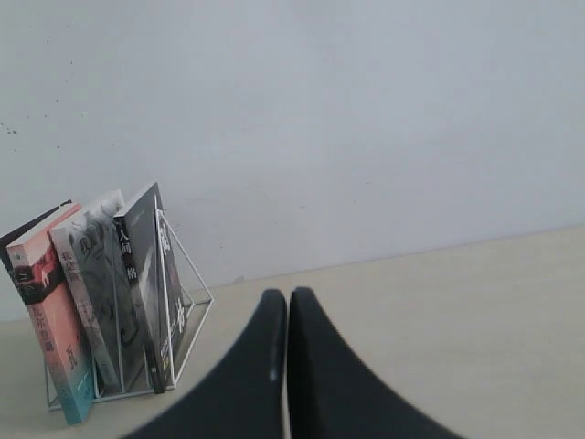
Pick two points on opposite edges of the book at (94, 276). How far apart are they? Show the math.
Real span ≈ 21.7 cm
Edges: (85, 207), (109, 391)
Span in pixels = √((109 - 85)² + (391 - 207)²) = 186 px
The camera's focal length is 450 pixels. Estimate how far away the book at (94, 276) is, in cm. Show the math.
Distance from the camera = focal length · real span / span in pixels = 450 · 21.7 / 186 = 52.5 cm
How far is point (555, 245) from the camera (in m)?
0.62
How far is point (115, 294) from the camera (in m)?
0.54
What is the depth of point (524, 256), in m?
0.61
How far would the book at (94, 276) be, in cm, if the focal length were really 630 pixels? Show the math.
Distance from the camera = focal length · real span / span in pixels = 630 · 21.7 / 186 = 73.5 cm
